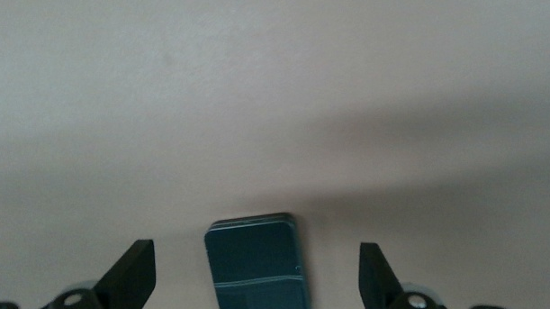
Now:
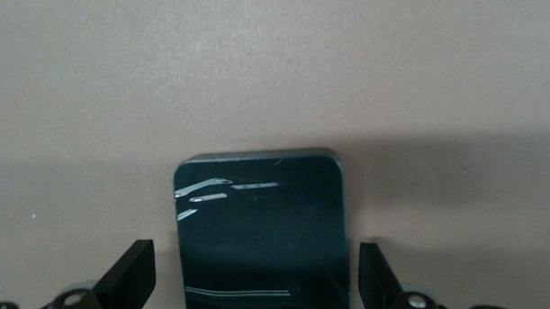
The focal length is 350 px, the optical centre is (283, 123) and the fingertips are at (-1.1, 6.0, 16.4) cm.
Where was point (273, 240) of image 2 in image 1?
[262, 265]
